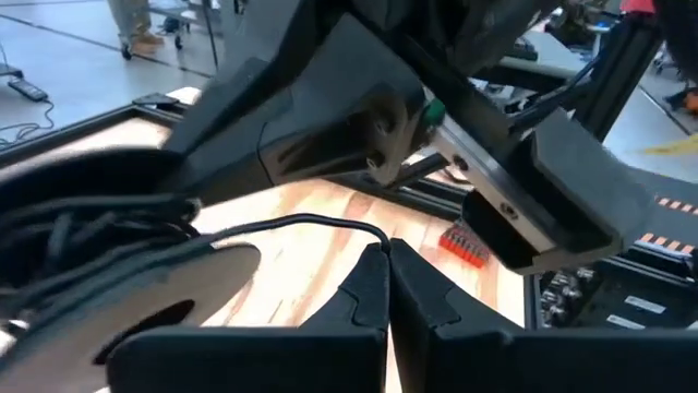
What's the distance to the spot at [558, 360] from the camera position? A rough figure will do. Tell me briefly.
The depth is 3 centimetres.
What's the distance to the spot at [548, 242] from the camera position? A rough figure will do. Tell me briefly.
The depth is 9 centimetres.
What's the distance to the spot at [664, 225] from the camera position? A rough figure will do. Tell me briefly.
The depth is 195 centimetres.
